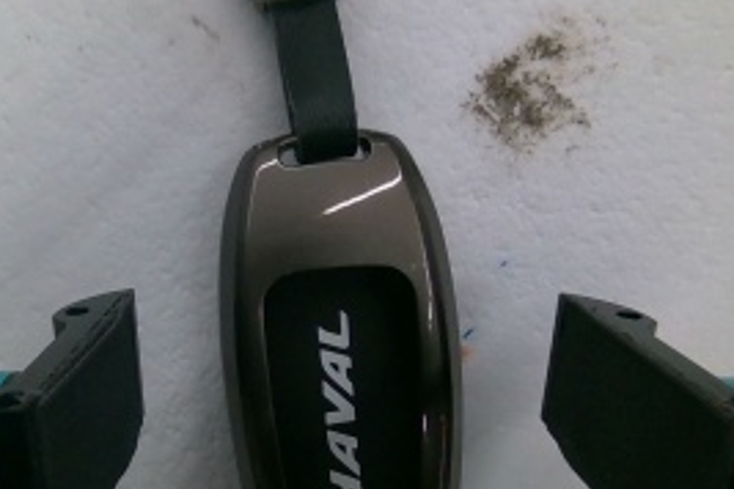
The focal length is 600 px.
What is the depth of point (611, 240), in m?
0.12
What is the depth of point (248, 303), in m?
0.10
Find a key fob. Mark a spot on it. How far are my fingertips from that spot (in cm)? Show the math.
Where the fingertips would meet: pixel (337, 339), depth ≈ 11.4 cm
Key fob: pixel (339, 347), depth ≈ 8.9 cm
Ahead = object depth - fingertip depth = 8.9 - 11.4 = -2.5 cm
Right of the fingertips ≈ -0.2 cm
Down from the fingertips ≈ 0.0 cm
Straight-line distance = √(ahead² + right² + down²) = √((-2.5)² + (-0.2)² + 0.0²) = 2.5 cm
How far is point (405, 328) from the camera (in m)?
0.09
